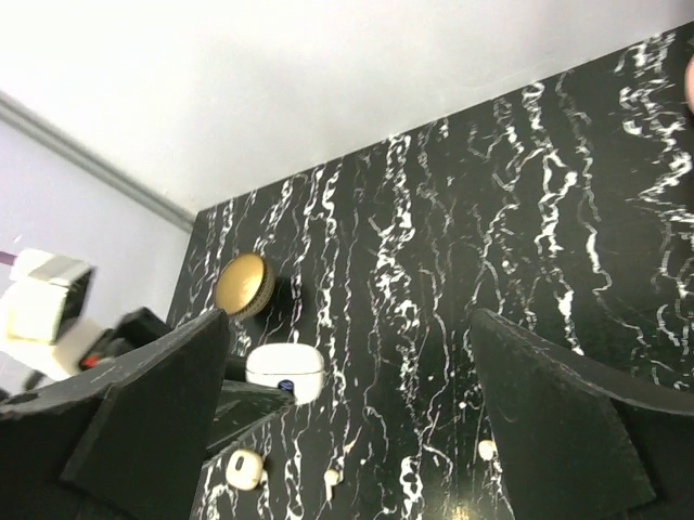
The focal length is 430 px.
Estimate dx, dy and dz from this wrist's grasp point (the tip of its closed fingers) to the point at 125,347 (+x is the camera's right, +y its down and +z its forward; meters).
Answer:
(-0.141, 0.033, 0.118)

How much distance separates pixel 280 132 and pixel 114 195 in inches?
14.91

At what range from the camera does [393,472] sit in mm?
470

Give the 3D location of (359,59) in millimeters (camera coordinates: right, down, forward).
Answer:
(12, -291, 597)

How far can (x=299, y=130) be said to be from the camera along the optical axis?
2.394 feet

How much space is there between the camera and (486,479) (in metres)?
0.42

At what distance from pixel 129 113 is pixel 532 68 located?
0.64 m

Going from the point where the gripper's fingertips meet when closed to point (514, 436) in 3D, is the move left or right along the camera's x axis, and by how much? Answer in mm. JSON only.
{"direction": "right", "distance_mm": 44}

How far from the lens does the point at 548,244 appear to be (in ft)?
1.61

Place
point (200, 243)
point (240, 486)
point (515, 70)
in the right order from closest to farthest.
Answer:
point (240, 486) < point (515, 70) < point (200, 243)

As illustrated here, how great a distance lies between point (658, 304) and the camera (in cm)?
40.5

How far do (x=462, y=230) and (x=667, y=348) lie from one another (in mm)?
259

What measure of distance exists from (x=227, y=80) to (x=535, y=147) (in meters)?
0.46

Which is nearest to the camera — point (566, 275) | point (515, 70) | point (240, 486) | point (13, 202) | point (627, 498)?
point (627, 498)

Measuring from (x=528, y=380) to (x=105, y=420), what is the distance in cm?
9.0

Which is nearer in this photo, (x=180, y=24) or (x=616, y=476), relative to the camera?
(x=616, y=476)

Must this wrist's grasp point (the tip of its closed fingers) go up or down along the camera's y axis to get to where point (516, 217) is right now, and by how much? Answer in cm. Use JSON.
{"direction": "up", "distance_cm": 7.9}

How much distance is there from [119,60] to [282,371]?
58.1cm

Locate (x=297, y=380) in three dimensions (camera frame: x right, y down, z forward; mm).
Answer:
(-37, 80, 292)

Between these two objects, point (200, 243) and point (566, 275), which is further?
point (200, 243)

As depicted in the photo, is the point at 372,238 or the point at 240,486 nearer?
the point at 240,486

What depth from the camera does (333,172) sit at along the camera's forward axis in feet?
2.52

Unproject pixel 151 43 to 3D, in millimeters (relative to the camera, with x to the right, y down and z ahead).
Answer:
(-283, -312, 594)

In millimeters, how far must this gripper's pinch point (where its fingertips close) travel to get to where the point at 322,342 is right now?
468

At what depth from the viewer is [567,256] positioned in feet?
1.55

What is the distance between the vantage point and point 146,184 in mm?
888

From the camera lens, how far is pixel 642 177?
0.47 metres
